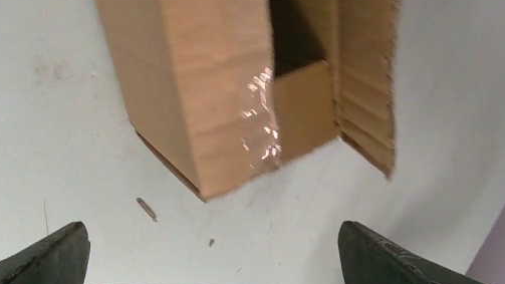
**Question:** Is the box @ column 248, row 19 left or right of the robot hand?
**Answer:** Right

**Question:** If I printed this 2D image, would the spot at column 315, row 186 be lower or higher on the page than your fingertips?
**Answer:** Higher

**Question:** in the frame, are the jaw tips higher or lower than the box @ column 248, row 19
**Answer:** Lower

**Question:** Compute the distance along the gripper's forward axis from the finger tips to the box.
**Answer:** 98 mm

